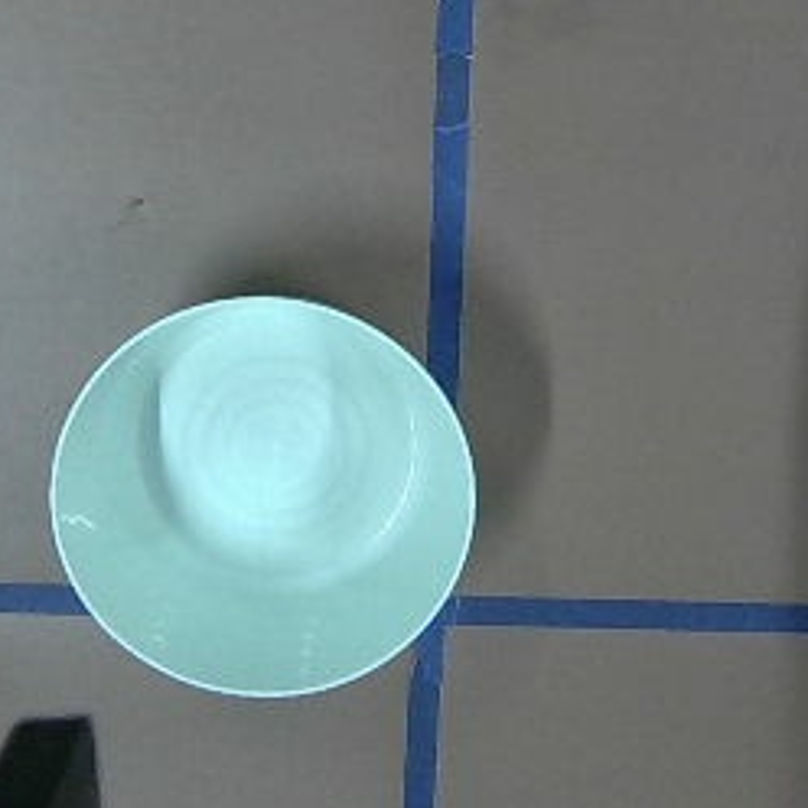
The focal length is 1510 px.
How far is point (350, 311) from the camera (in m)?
0.454
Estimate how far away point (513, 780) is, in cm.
48.5
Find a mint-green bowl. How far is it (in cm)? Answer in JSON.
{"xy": [259, 493], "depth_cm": 46.3}
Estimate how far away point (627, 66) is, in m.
0.441
